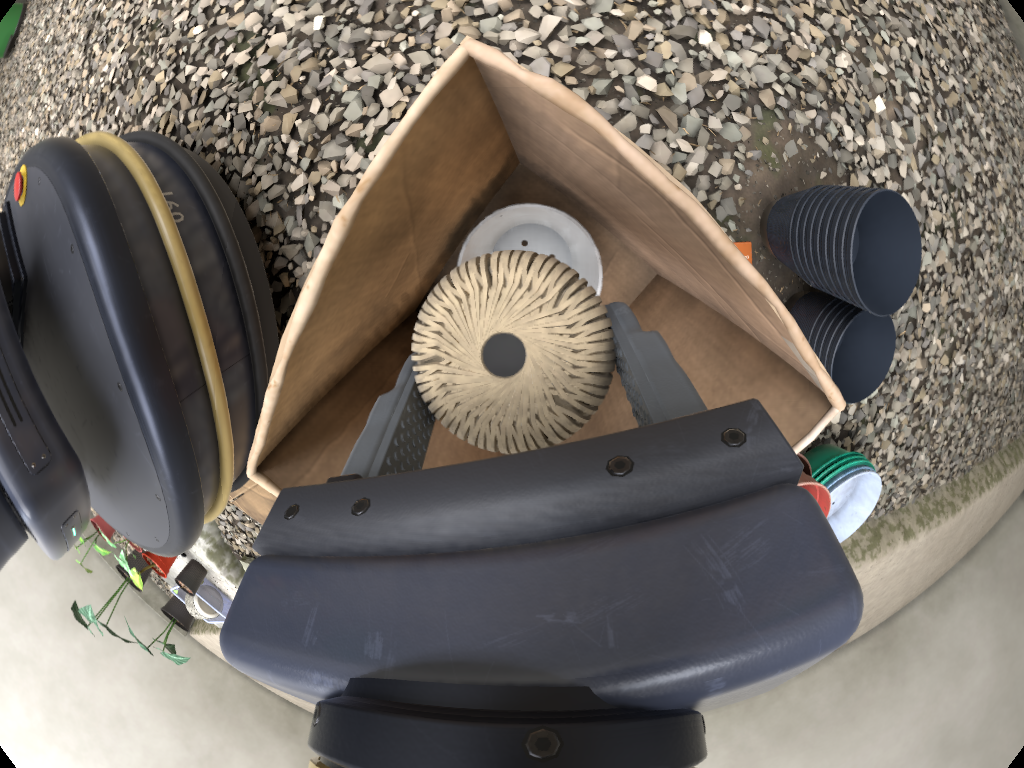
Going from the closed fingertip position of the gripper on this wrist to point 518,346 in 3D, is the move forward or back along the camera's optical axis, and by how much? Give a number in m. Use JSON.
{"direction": "back", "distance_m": 0.037}

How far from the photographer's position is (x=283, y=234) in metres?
0.396

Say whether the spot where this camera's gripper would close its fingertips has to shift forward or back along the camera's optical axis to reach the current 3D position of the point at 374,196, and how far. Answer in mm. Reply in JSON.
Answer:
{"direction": "back", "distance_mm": 48}

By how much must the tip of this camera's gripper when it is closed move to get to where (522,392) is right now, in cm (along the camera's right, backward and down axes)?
(0.1, 3.6, 1.8)

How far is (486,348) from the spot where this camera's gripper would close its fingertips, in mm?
37

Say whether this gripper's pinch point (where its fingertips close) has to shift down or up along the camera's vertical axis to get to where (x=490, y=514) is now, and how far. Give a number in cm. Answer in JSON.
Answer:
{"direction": "down", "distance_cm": 3.7}

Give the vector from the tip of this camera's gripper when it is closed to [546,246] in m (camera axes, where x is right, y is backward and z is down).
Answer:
(0.032, -0.206, -0.123)

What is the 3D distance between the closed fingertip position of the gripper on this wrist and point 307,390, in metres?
0.115

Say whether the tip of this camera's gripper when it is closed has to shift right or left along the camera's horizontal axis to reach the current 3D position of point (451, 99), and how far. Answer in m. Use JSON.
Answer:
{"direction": "left", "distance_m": 0.022}

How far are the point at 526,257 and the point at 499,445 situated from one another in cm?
6.2

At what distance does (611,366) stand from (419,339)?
0.065m

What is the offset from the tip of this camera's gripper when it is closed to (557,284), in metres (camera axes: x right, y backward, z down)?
(0.011, 0.042, -0.016)

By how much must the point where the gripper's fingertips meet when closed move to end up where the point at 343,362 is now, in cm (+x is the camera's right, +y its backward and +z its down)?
(-11.0, -7.0, 0.1)

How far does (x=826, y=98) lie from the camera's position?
0.851ft

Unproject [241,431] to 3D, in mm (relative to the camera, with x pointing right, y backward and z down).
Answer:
(-316, -362, 56)

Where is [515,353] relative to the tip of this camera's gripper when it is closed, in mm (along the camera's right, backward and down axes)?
(-2, 36, 6)

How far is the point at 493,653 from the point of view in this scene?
0.128 ft

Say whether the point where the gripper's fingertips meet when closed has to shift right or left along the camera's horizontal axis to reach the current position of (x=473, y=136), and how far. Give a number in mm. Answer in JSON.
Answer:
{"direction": "left", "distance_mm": 20}

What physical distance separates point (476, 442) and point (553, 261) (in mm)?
66

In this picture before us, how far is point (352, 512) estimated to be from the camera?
6.8cm
